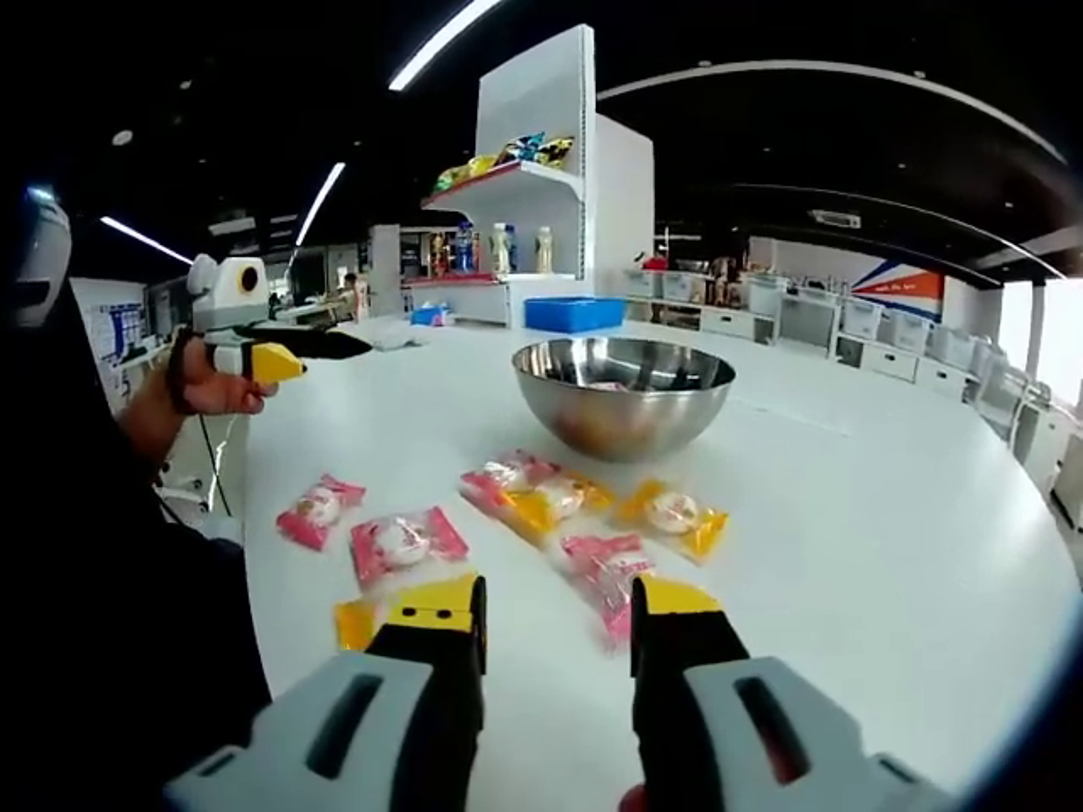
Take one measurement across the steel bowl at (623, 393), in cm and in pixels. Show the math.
True size ≈ 15.6 cm
Opposite edges: (525, 400), (725, 400)
Apparent size = 725 − 525 = 200 px
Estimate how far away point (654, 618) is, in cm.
8.0
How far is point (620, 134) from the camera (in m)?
2.648
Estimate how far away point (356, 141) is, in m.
2.665
